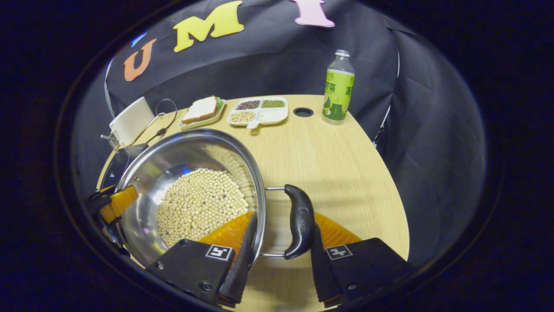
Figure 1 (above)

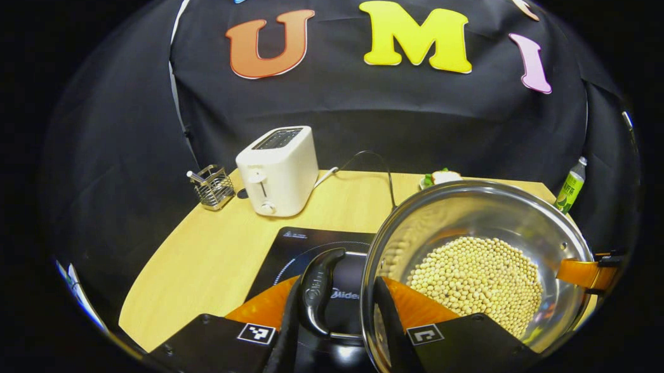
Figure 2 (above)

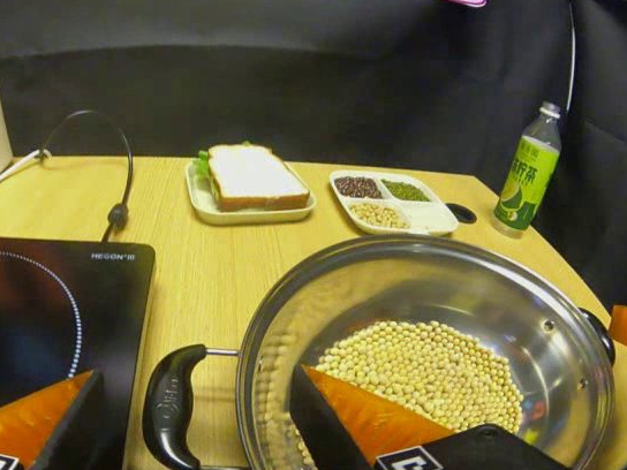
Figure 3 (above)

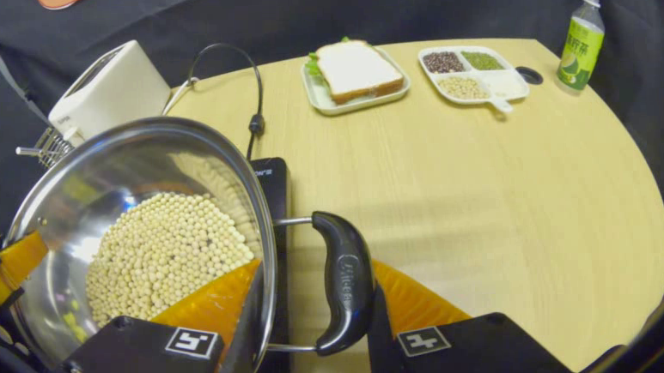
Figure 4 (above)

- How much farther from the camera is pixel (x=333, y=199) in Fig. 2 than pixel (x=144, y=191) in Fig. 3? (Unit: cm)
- 6.2 centimeters
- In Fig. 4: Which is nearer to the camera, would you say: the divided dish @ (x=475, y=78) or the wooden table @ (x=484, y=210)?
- the wooden table
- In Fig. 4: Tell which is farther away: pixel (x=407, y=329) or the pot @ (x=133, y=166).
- the pot @ (x=133, y=166)
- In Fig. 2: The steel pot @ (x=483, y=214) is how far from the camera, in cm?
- 18.4 centimeters
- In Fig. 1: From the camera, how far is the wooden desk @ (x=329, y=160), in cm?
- 24.3 centimeters
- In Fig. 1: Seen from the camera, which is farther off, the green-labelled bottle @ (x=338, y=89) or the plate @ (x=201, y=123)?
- the plate
